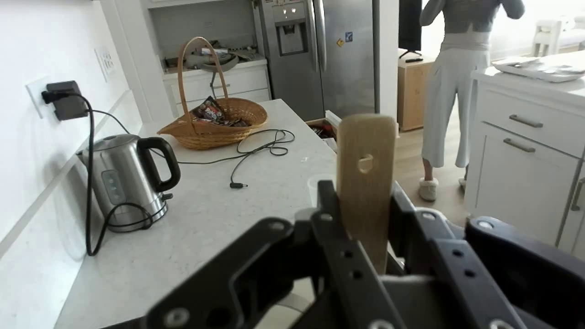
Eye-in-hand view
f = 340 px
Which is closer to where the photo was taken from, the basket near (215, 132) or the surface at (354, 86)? The basket near (215, 132)
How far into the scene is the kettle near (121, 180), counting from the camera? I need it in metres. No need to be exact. 0.69 metres
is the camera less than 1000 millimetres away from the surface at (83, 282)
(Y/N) Y
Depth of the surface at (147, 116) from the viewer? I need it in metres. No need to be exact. 2.52 metres
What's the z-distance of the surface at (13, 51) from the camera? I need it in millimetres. 625 millimetres
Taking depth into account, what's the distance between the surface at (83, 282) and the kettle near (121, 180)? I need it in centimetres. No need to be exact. 20 centimetres
